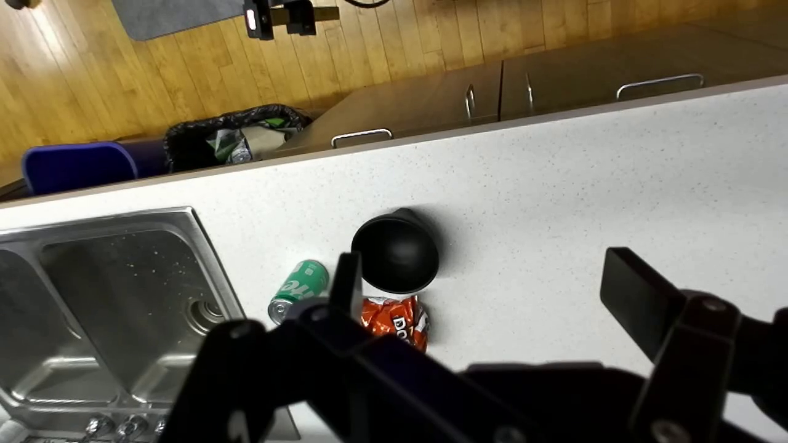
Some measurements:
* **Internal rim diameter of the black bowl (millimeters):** 109 mm
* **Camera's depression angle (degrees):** 59 deg
